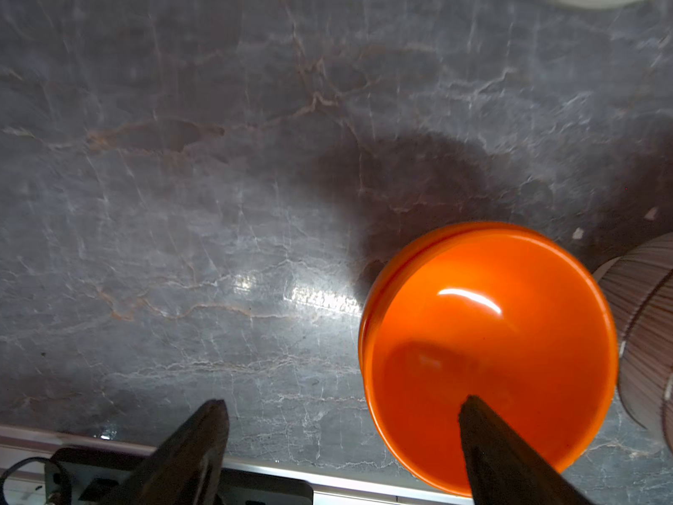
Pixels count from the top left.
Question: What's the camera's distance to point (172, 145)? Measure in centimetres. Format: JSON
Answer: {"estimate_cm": 16.2}

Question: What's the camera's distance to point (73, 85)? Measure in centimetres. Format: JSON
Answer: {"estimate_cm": 15.3}

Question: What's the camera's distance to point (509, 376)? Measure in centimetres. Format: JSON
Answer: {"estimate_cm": 15.3}

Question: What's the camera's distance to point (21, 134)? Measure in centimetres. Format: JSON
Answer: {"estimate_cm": 15.9}

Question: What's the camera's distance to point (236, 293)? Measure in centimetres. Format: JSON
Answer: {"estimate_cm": 18.6}

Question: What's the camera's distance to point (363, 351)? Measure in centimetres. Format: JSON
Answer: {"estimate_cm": 12.2}

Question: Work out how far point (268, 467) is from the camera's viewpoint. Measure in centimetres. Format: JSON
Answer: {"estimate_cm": 22.7}

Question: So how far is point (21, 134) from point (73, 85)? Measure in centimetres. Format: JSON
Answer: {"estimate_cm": 4.1}

